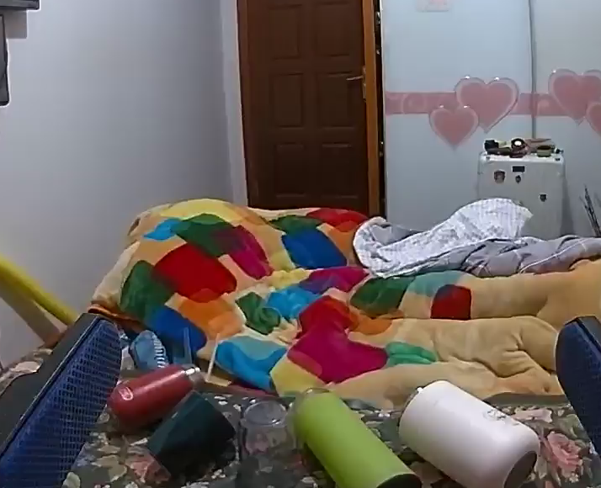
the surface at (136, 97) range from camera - 7.3 feet
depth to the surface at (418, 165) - 7.7 feet
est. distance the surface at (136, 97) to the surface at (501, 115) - 5.4 feet
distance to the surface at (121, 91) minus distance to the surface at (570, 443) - 5.2 feet
